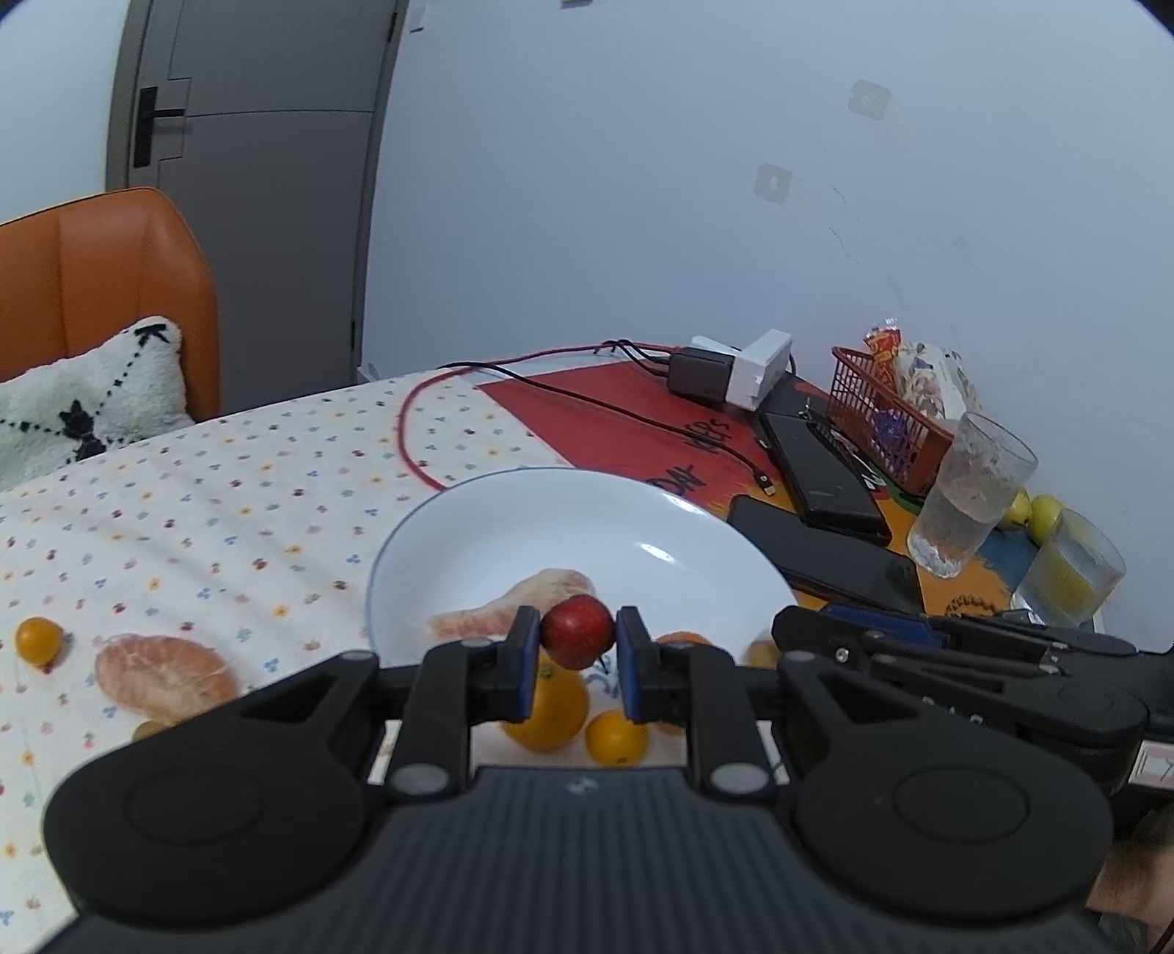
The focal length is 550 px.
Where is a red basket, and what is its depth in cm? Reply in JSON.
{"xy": [890, 432], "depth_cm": 51.4}
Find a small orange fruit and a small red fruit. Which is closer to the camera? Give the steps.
Small orange fruit: pixel (613, 740), depth ≈ 19.5 cm
Small red fruit: pixel (577, 627), depth ≈ 13.7 cm
Comparison: 13.7 < 19.5
Closer to the camera: small red fruit
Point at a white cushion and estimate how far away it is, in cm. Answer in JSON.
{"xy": [116, 395], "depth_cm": 48.1}
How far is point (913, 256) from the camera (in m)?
0.57
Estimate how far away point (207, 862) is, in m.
0.04
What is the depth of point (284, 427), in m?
0.36
